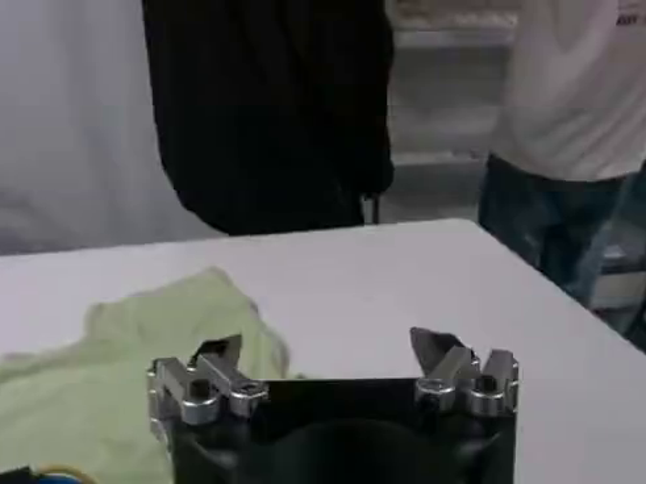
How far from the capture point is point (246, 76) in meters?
0.671

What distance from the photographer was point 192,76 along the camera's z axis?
68.3cm

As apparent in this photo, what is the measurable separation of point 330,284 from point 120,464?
311 millimetres

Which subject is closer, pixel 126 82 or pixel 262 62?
pixel 262 62

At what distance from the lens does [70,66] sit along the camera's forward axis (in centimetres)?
166.2

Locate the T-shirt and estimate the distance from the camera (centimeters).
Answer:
(63, 380), 40.5 centimeters

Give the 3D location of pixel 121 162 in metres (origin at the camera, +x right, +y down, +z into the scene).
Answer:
(-0.846, -0.333, 1.820)

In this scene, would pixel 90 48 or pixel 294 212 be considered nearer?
pixel 294 212

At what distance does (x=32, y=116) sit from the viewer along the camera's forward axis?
1.703m

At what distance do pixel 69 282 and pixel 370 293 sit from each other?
40.5 centimetres

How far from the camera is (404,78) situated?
1.631m

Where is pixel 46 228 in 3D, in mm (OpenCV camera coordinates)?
(-1209, -59, 1879)

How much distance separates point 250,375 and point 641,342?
1.670 meters

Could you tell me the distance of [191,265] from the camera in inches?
24.41

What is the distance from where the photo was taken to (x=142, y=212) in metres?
1.913

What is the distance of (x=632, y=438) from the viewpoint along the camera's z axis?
0.336 metres

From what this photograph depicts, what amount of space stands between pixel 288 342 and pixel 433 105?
4.770ft

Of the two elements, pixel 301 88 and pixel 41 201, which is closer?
pixel 301 88
